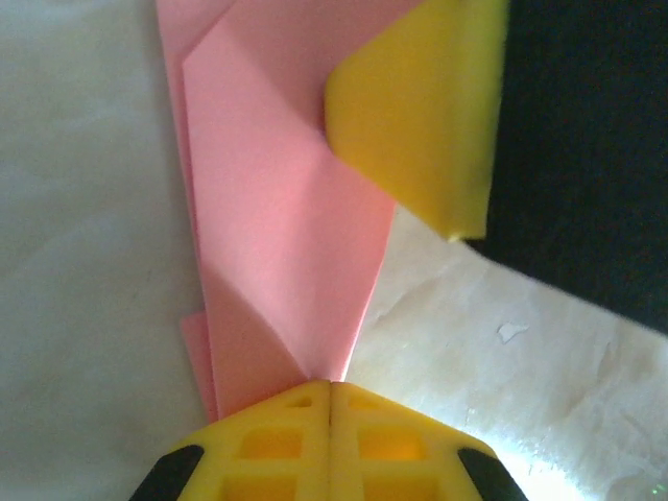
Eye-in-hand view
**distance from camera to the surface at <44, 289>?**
2.4 inches.

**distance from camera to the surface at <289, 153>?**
2.9 inches.

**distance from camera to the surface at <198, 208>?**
2.8 inches.

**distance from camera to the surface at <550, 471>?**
6.6 inches.

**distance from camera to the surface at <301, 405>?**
3.2 inches.

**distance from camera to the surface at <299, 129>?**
2.9 inches.

